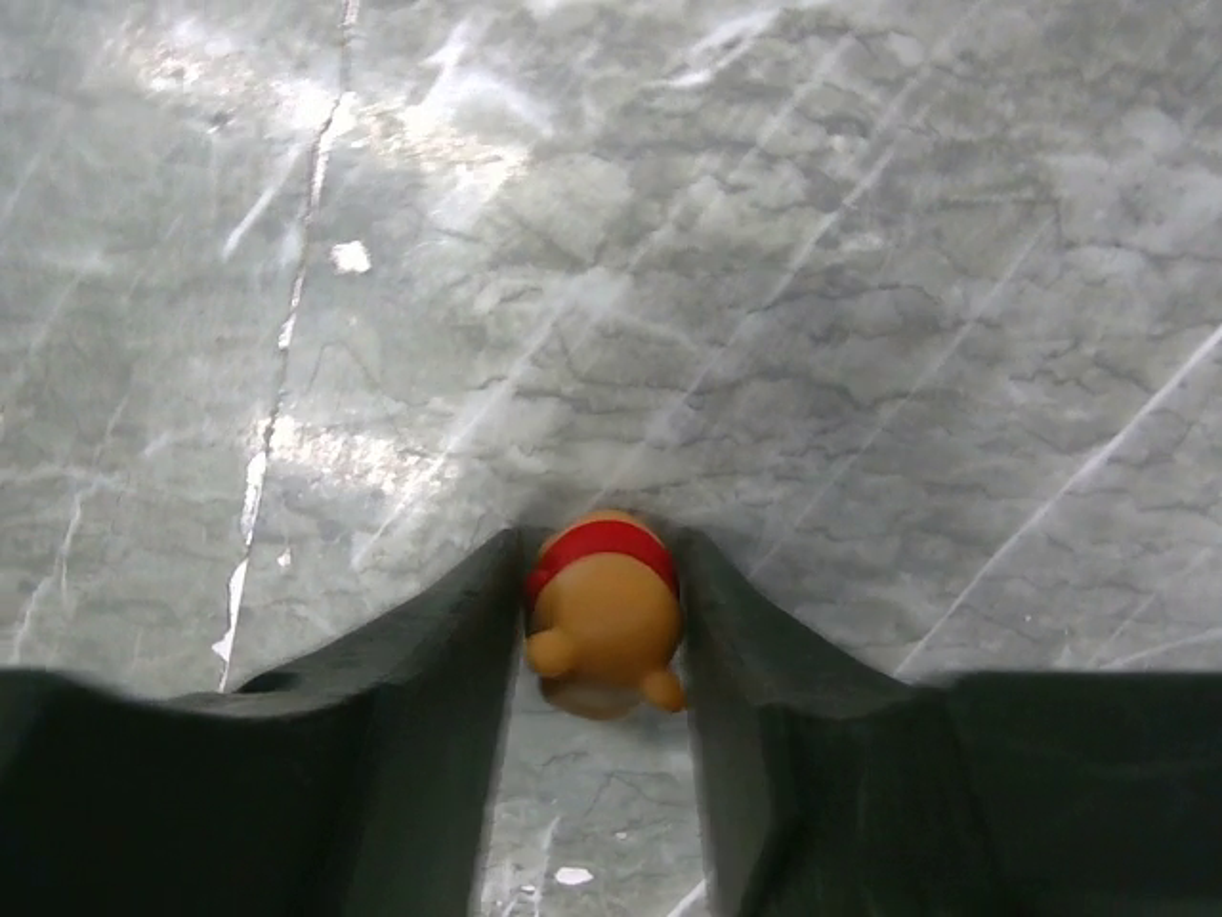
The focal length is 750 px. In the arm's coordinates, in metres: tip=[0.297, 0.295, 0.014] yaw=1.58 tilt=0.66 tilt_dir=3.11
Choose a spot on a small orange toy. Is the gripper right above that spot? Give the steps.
Small orange toy: at (604, 629)
Spot straight below the gripper: (599, 547)
Gap right in the image ≈ 0.002 m
Gap up in the image ≈ 0.000 m
Image right, in the arm's axes = (cos(yaw), sin(yaw)) = (cos(1.58), sin(1.58)) = (-0.009, 1.000)
Image up, in the arm's axes = (-sin(yaw), cos(yaw)) = (-1.000, -0.009)
Move = gap right · image right + gap up · image up = 0.002 · (-0.009, 1.000) + 0.000 · (-1.000, -0.009) = (0.000, 0.002) m
Target = tip + move = (0.297, 0.295) + (0.000, 0.002) = (0.297, 0.297) m
Length of the move = √(0.000² + 0.002²) = 0.002 m
Lined up (within 0.02 m)? 0.002 < 0.02, so yes
